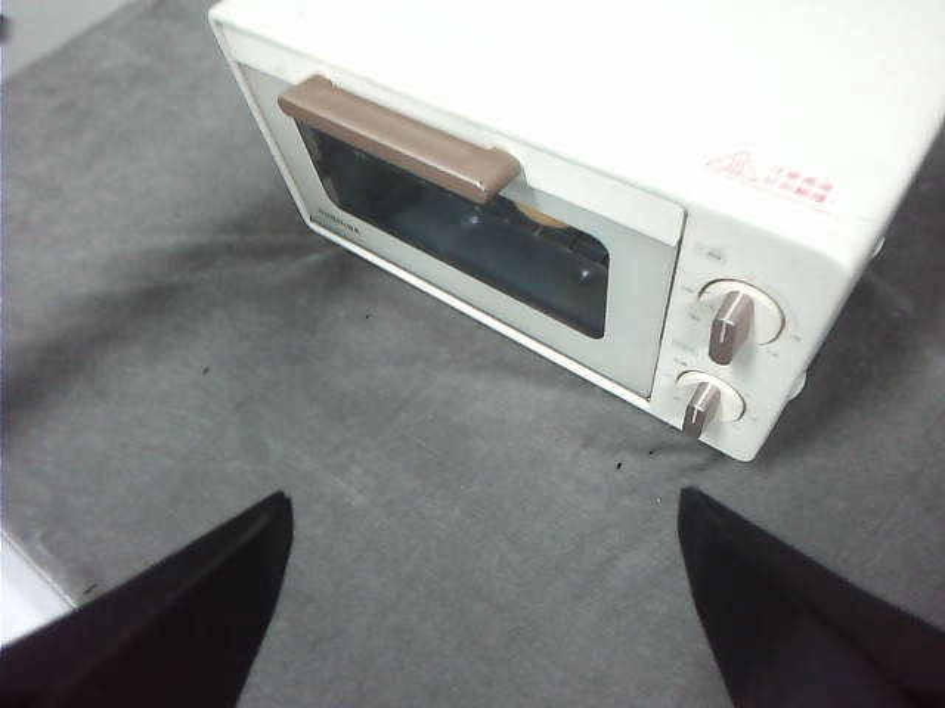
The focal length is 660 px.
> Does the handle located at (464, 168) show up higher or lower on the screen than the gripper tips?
Higher
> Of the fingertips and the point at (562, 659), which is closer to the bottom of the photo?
The point at (562, 659)
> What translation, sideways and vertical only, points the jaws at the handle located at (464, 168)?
9 millimetres to the left and 41 millimetres up
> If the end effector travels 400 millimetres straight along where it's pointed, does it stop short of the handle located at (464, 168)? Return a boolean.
False
